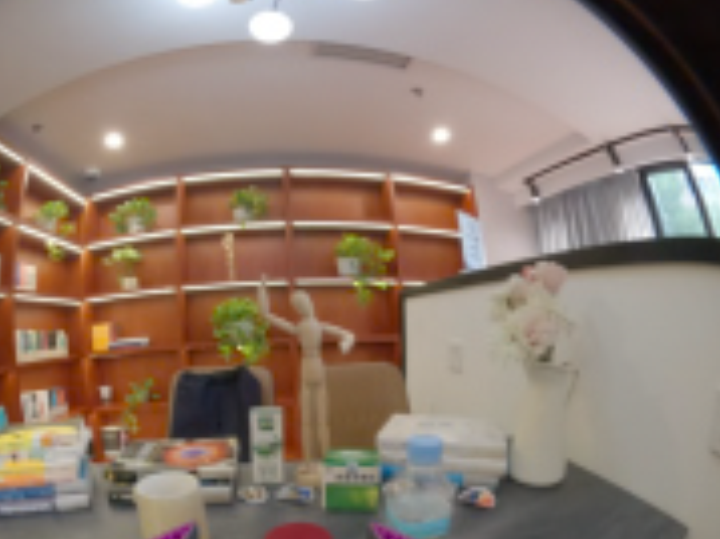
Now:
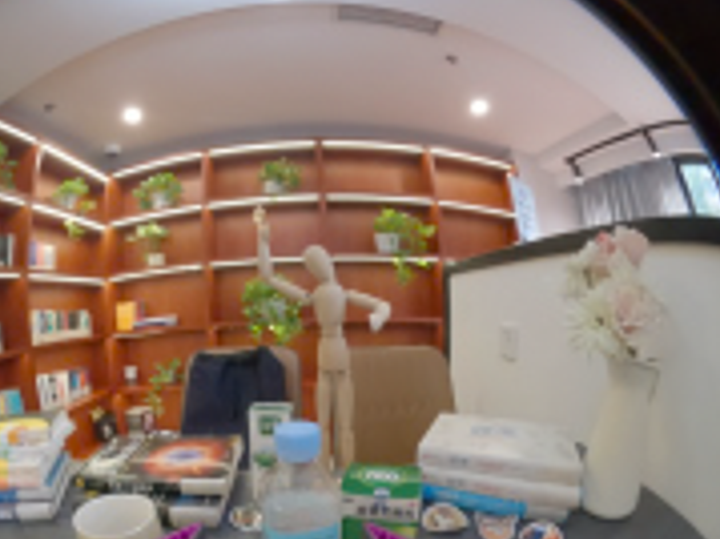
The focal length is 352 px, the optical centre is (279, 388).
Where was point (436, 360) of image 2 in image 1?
[393, 374]
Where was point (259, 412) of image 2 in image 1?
[257, 414]
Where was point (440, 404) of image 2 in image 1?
[395, 408]
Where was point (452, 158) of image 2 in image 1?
[412, 184]
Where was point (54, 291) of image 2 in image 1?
[35, 311]
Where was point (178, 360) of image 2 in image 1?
[152, 379]
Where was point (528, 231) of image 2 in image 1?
[473, 259]
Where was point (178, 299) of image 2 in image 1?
[151, 321]
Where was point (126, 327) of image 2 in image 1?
[102, 348]
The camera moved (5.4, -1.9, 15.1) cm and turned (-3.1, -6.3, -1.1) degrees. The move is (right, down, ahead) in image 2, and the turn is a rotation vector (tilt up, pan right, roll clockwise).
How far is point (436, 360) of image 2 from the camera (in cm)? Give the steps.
In image 1: (393, 374)
Lens distortion: too large to triangulate
Depth ≈ 104.6 cm
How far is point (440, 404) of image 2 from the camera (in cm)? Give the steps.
In image 1: (395, 408)
Lens distortion: too large to triangulate
Depth ≈ 103.9 cm
